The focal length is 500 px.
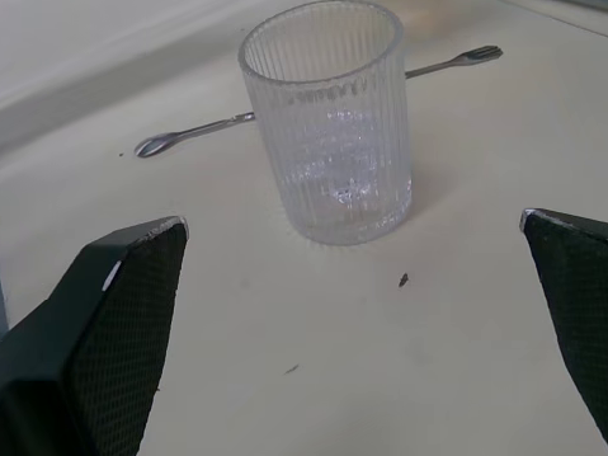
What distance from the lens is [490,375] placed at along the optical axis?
0.185m

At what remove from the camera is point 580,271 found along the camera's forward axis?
0.083 metres

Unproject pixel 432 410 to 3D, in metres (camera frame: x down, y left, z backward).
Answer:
(0.065, -0.046, -0.181)

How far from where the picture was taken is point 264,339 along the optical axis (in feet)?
0.703

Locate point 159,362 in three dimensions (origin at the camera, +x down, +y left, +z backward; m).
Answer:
(0.023, 0.025, -0.087)

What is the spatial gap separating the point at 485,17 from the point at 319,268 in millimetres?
250

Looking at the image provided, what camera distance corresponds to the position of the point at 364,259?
23.4 centimetres

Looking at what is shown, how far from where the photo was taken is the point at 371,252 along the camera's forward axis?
236mm

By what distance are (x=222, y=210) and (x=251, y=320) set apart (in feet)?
0.239

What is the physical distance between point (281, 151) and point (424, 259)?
0.081 meters

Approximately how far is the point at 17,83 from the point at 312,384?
0.377 m

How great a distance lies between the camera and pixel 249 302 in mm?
229

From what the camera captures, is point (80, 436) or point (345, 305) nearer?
point (80, 436)

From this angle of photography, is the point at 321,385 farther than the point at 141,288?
Yes

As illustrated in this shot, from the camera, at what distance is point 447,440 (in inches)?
6.76

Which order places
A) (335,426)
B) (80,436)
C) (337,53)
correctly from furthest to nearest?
(337,53)
(335,426)
(80,436)

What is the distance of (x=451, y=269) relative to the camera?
0.725 ft

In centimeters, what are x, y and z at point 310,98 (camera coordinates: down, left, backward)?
(-4.8, -0.2, -18.2)

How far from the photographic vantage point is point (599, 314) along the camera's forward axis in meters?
0.078

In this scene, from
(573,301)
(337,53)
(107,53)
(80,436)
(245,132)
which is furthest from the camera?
(107,53)

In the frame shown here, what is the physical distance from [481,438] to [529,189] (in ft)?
0.413

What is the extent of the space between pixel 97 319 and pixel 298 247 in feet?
0.600
